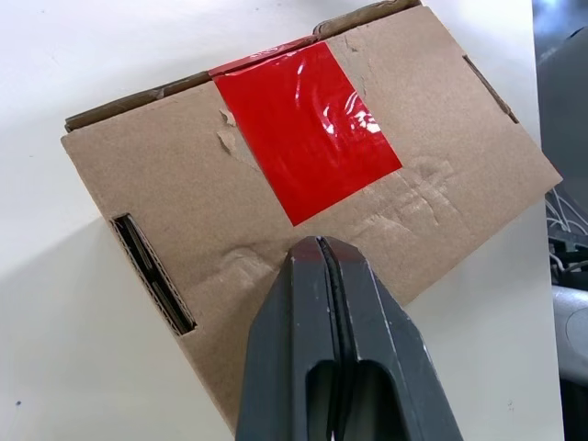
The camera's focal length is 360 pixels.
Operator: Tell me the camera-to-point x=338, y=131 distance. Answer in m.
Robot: That's 0.110 m.
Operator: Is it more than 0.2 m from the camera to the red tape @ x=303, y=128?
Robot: no
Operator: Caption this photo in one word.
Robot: Cardboard
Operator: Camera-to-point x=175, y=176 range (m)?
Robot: That's 0.094 m.
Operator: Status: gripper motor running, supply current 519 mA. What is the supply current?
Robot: 519 mA
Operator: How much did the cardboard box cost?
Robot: Can't tell from the photo.
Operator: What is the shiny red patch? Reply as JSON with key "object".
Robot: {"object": "tape"}
